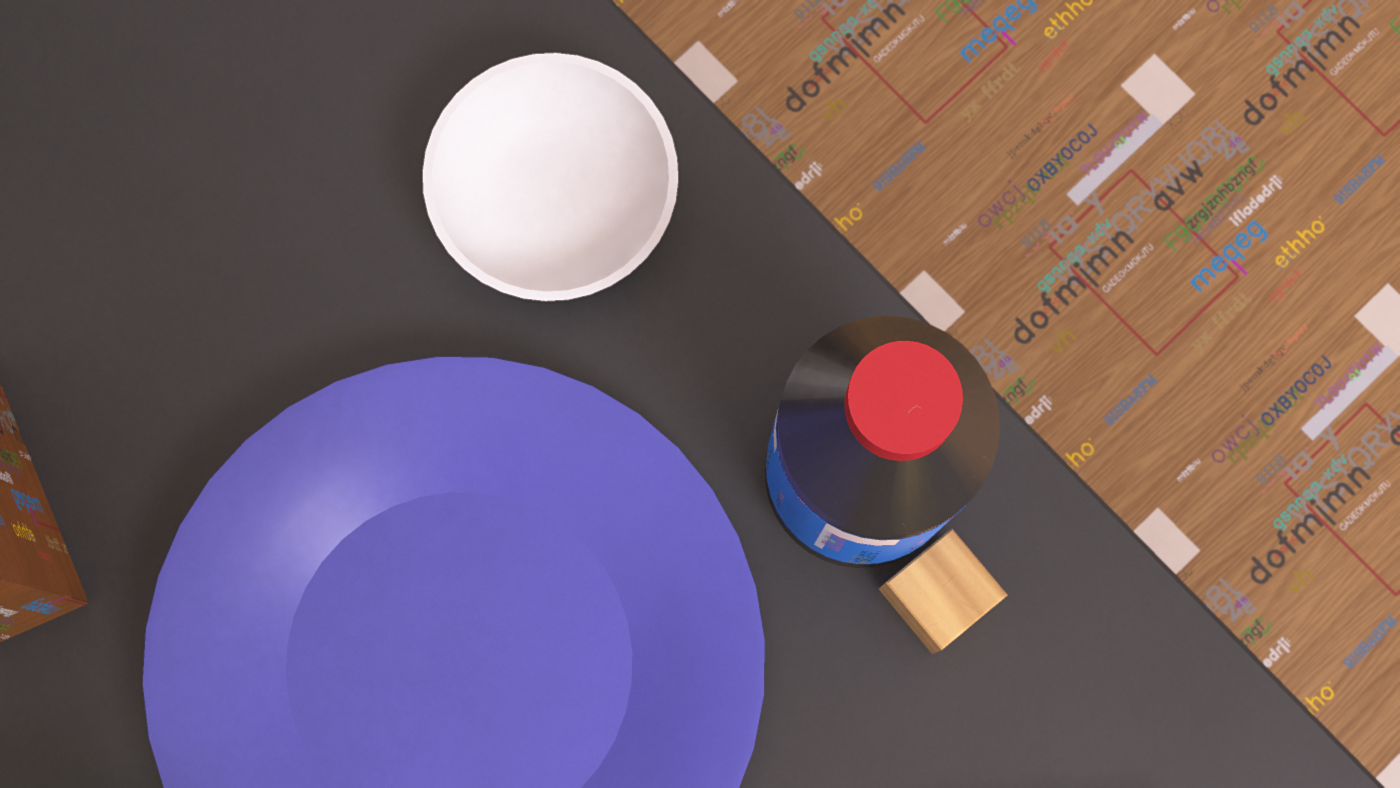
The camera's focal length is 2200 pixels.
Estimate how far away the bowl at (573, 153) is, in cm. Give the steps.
Actual span ≈ 8.2 cm
Edge pixels: (461, 265), (639, 88)
Span in the image = √((639 − 461)² + (265 − 88)²) = 251 px
Depth = focal length × actual span ÷ span in the image = 2200 × 8.2 ÷ 251 = 71.9 cm
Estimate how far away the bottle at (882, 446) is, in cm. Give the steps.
Actual span ≈ 6.1 cm
Edge pixels: (801, 358), (949, 519)
Span in the image = √((949 − 801)² + (519 − 358)²) = 219 px
Depth = focal length × actual span ÷ span in the image = 2200 × 6.1 ÷ 219 = 61.3 cm
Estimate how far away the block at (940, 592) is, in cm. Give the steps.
Actual span ≈ 3.0 cm
Edge pixels: (906, 622), (979, 561)
Span in the image = √((979 − 906)² + (622 − 561)²) = 95 px
Depth = focal length × actual span ÷ span in the image = 2200 × 3.0 ÷ 95 = 69.5 cm
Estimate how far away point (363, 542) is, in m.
0.715
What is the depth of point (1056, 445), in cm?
160.4
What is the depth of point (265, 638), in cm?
70.6
